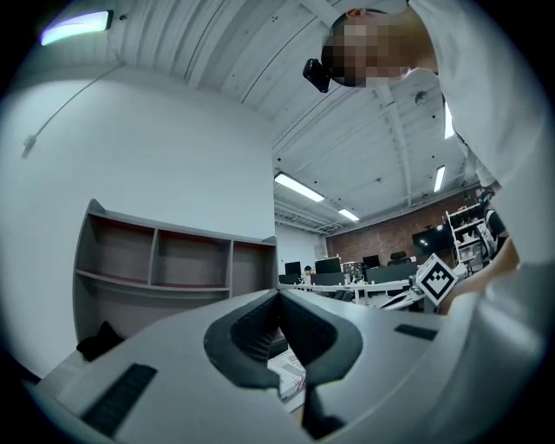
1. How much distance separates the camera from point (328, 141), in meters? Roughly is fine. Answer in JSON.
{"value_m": 1.8}
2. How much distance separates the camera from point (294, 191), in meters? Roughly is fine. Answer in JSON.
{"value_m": 3.1}
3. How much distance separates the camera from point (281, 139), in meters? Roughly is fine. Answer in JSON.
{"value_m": 1.8}
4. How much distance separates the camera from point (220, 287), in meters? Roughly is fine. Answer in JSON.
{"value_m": 0.5}
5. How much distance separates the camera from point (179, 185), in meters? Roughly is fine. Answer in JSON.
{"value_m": 0.6}
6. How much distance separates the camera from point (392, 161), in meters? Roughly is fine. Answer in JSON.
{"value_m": 2.0}
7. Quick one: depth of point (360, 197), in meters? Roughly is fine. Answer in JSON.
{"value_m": 3.4}
